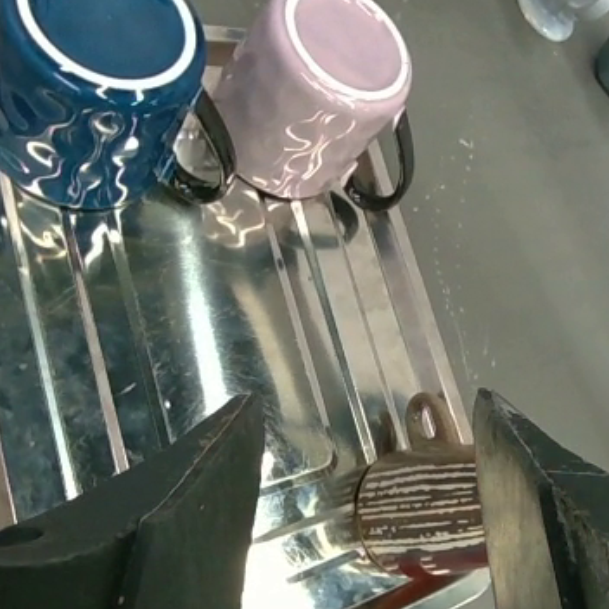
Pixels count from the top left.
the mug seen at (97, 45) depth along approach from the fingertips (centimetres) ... 17.0
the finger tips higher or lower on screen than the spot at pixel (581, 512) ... higher
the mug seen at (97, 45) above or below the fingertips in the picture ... above
